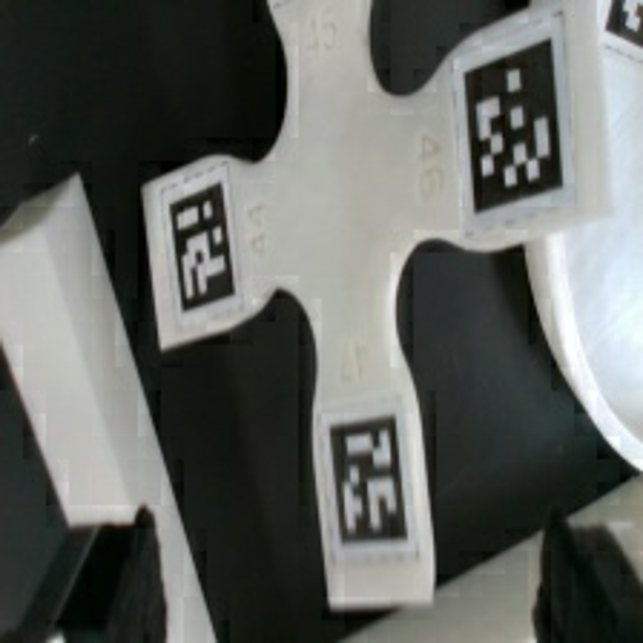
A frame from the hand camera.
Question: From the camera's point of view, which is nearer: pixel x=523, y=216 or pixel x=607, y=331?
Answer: Pixel x=523, y=216

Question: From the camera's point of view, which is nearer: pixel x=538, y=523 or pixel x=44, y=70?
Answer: Pixel x=44, y=70

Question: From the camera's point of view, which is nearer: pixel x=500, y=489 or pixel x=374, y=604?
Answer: Pixel x=374, y=604

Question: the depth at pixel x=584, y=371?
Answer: Approx. 0.179 metres

